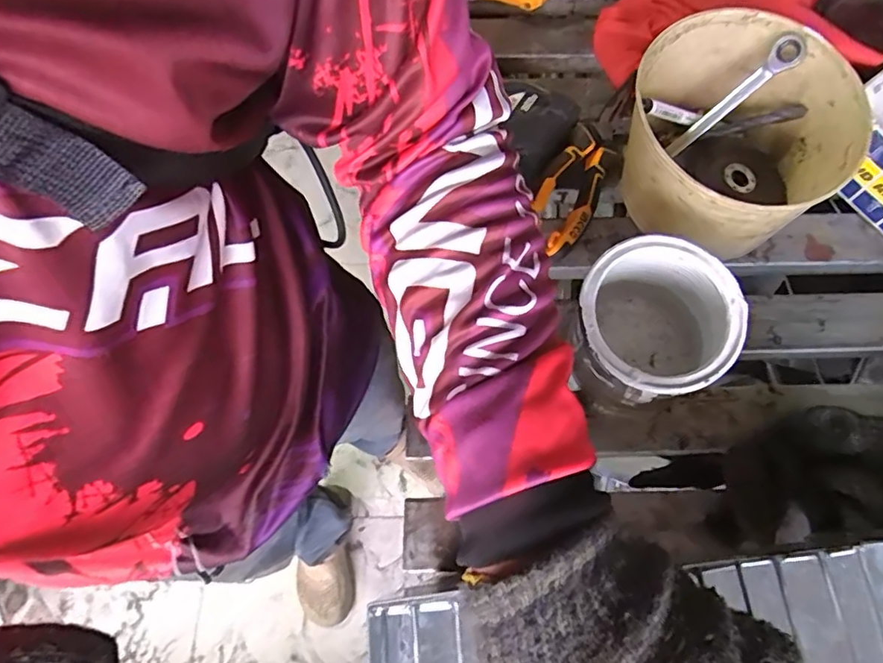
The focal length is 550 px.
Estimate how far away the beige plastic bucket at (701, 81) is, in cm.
42.8
